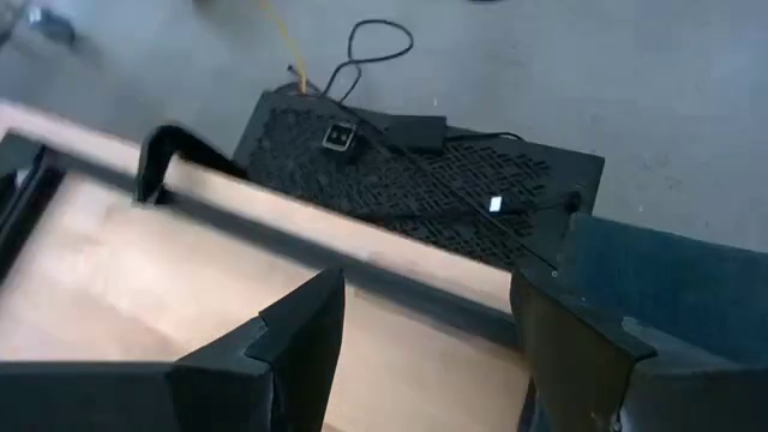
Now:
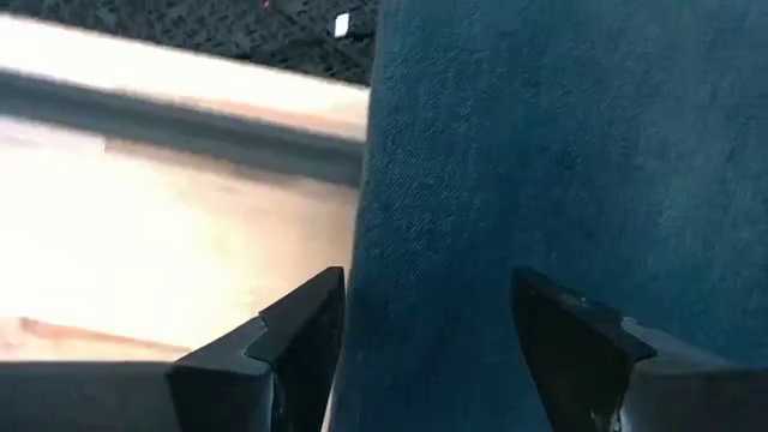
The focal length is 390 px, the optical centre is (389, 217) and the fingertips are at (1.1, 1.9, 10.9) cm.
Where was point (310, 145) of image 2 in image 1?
[482, 312]
